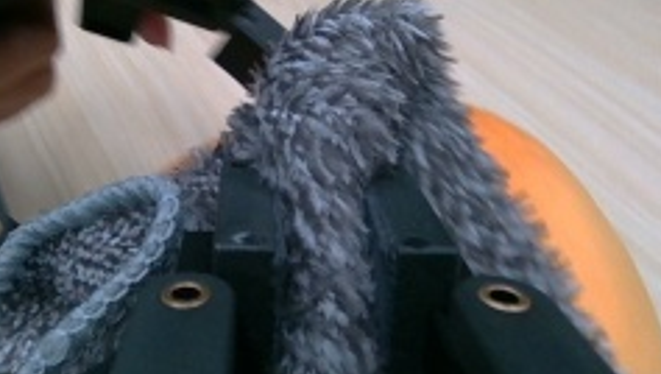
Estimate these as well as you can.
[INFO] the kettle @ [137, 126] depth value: Can't see any kettle.
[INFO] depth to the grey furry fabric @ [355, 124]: 3 inches.
